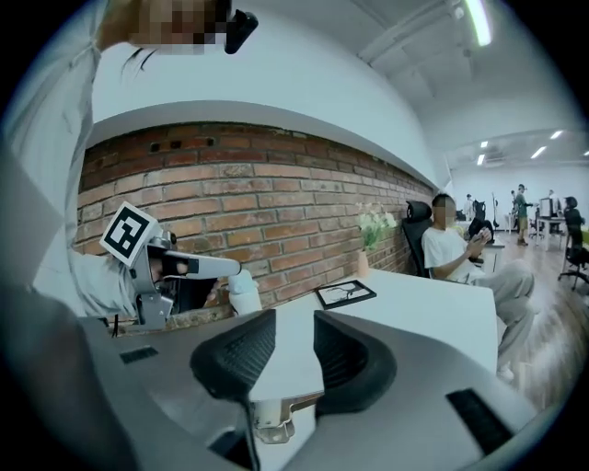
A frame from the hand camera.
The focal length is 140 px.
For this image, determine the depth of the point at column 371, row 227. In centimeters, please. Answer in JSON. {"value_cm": 54.7}
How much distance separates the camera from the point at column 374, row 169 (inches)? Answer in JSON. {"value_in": 30.6}
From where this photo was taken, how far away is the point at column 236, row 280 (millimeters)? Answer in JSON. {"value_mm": 337}
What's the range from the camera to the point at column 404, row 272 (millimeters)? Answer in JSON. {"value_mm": 1011}
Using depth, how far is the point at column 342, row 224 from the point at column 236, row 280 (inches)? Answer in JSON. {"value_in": 20.3}
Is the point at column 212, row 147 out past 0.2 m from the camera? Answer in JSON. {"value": true}
